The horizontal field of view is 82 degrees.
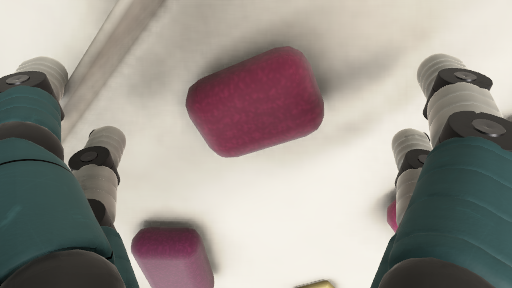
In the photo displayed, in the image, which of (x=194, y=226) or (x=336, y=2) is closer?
(x=336, y=2)

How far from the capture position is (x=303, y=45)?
152 mm

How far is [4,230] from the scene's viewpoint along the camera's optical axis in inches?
1.89

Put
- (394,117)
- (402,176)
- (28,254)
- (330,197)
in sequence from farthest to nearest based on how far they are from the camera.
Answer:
(330,197) → (394,117) → (402,176) → (28,254)

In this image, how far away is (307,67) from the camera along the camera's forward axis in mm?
138

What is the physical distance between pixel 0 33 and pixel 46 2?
0.039 metres

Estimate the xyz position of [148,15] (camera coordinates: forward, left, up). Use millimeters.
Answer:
(135, 49, 59)

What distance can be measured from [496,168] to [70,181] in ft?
0.296

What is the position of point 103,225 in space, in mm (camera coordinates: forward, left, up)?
(97, 50, -27)

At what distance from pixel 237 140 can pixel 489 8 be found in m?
0.134

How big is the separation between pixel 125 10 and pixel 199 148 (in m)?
0.114

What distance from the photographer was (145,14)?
0.416ft

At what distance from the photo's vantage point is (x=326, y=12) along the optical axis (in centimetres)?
14.2

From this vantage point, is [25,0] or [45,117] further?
[25,0]

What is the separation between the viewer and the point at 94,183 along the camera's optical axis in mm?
110

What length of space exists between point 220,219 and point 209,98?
0.131m

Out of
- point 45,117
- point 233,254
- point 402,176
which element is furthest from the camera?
point 233,254

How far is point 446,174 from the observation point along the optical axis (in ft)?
0.200

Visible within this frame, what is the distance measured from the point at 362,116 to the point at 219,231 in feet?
0.505

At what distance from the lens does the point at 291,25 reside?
0.482ft

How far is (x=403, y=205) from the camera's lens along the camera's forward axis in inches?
4.20

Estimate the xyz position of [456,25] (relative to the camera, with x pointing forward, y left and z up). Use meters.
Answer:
(0.140, -0.096, 0.057)

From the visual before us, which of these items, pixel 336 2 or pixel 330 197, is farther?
pixel 330 197
